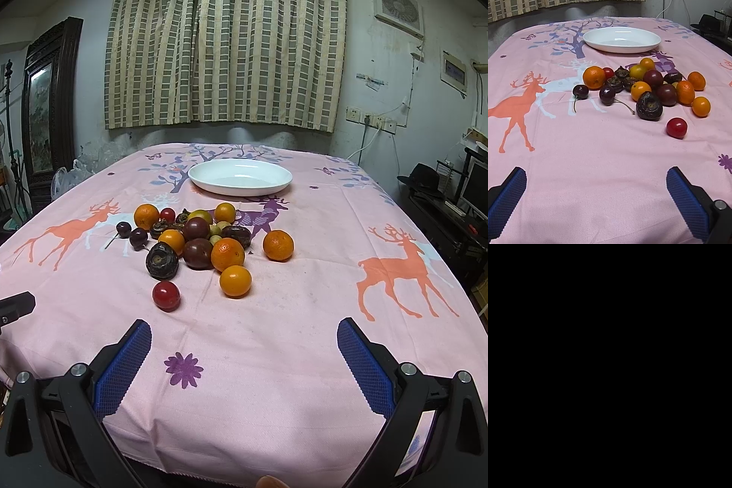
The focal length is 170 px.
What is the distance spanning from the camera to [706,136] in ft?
0.797

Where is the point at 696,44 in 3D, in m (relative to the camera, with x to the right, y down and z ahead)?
(0.344, -0.299, 0.559)

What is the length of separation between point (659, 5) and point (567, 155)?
4.842 ft

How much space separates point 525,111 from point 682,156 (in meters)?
0.270

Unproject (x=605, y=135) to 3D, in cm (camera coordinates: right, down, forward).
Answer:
(-0.6, 2.0, 24.8)

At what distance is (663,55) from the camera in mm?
464

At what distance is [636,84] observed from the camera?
290mm

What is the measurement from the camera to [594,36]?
55.2 centimetres

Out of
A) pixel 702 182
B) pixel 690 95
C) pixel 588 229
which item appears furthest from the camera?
pixel 690 95

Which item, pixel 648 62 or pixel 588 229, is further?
pixel 648 62

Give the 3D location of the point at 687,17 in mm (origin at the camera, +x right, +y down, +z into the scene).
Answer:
(743, -956, 1255)

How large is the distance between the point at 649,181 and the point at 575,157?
0.100 meters

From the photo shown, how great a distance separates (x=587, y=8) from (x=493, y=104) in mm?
1146

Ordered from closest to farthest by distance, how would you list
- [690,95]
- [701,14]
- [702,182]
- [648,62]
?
[702,182] < [690,95] < [648,62] < [701,14]

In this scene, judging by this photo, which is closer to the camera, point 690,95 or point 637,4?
point 690,95

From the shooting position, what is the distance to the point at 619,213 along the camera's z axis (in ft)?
0.514

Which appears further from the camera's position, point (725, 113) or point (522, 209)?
point (725, 113)

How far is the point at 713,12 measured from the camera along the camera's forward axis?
120.1 centimetres

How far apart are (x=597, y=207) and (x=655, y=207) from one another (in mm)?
60

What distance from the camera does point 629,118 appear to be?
275mm

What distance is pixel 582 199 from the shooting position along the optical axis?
6.70 inches

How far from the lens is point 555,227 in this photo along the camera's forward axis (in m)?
0.143

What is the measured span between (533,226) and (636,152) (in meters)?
0.156
